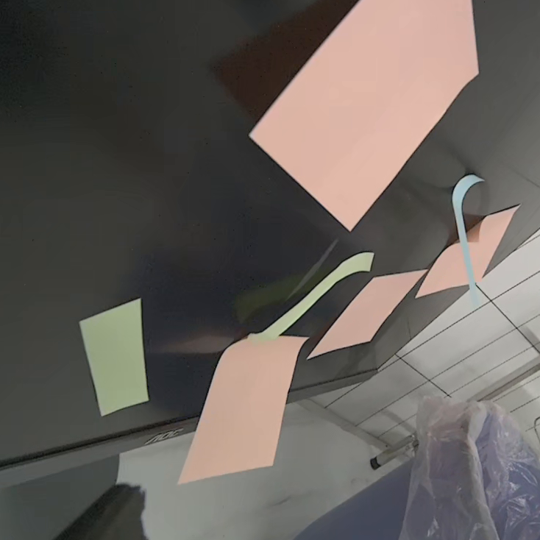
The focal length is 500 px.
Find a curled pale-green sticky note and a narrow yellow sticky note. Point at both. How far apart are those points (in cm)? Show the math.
Curled pale-green sticky note: pixel (360, 261), depth ≈ 26.7 cm
Narrow yellow sticky note: pixel (110, 332), depth ≈ 17.6 cm
Offset in the image plane ≈ 9.4 cm
Depth offset = 26.7 - 17.6 = 9.1 cm
Straight-line distance = √(offset in the image plane² + depth offset²) = √(9.4² + 9.1²) = 13.1 cm
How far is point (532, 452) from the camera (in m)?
0.520
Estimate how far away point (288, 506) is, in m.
0.592
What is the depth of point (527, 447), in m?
0.519
